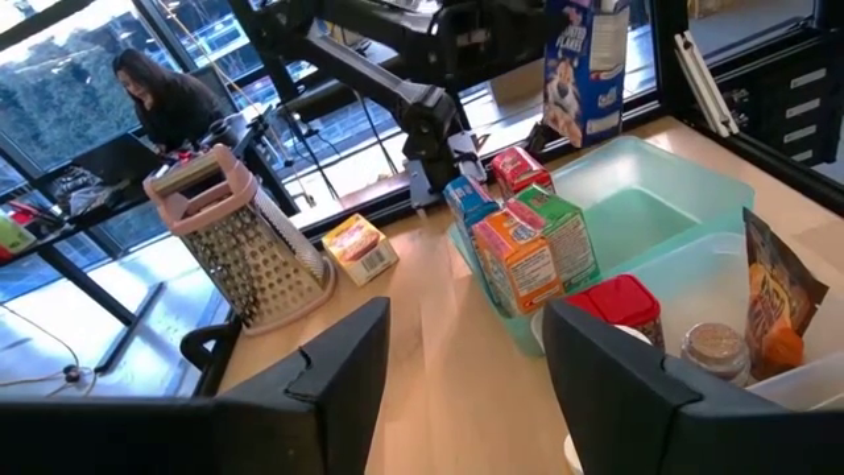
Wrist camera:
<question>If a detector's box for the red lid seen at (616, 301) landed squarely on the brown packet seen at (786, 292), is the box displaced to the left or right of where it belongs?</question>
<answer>Right</answer>
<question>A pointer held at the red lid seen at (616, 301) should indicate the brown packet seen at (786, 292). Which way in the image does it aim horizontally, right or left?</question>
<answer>Right</answer>
